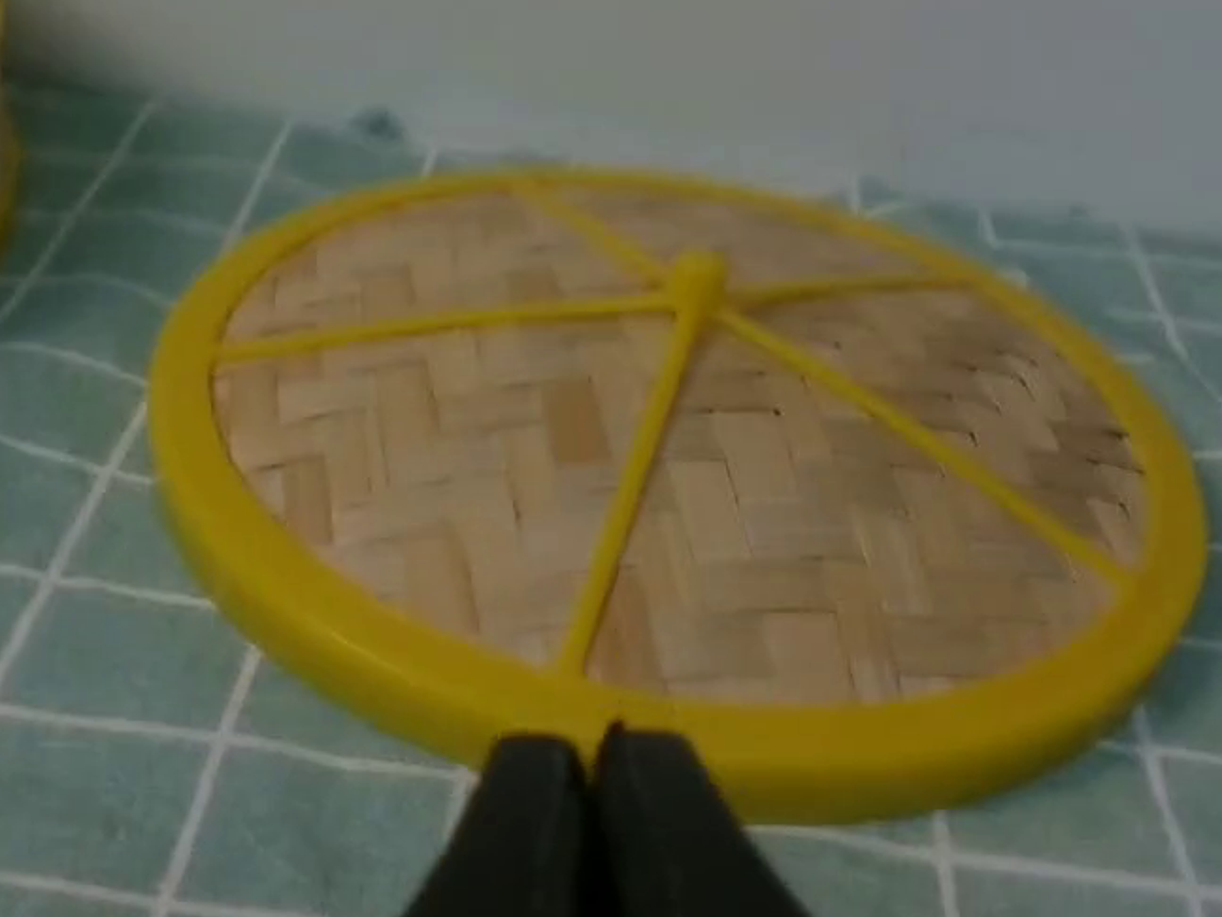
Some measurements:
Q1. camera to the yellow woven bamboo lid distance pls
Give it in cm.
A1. 37.6

